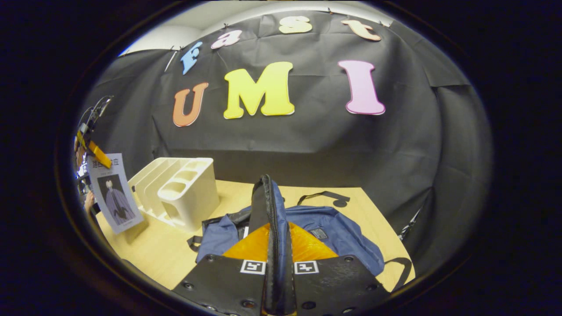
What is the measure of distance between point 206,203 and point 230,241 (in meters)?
0.181

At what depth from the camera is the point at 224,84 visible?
0.578m

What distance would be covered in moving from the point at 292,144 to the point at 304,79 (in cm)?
32.4

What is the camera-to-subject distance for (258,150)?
2.013 feet

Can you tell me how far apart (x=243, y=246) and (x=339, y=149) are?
1.772 ft

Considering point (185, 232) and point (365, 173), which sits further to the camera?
point (365, 173)

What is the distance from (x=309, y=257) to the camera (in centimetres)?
7.6

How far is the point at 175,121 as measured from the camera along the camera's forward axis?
2.235 feet

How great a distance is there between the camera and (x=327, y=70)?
1.422ft

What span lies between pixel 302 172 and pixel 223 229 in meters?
0.415

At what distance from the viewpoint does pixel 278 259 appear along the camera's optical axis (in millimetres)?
80

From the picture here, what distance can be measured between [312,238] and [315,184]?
550mm

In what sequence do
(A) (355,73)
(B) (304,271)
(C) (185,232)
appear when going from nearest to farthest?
(B) (304,271)
(C) (185,232)
(A) (355,73)

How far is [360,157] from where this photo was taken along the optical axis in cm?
52.6

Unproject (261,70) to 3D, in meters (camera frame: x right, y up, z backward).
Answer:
(-0.078, 0.527, -0.511)

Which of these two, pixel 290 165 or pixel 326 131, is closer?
pixel 326 131

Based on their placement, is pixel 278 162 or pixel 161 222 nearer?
pixel 161 222

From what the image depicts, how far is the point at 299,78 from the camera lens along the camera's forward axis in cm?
48.2

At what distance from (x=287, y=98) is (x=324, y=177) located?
41.4 centimetres

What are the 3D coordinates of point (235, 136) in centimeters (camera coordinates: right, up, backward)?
(-19.5, 18.1, -63.2)

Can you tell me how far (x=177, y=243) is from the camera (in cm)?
28.5

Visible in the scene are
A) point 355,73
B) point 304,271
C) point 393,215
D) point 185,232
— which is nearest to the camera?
point 304,271

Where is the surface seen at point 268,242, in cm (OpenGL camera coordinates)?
(-0.8, -6.3, -9.9)
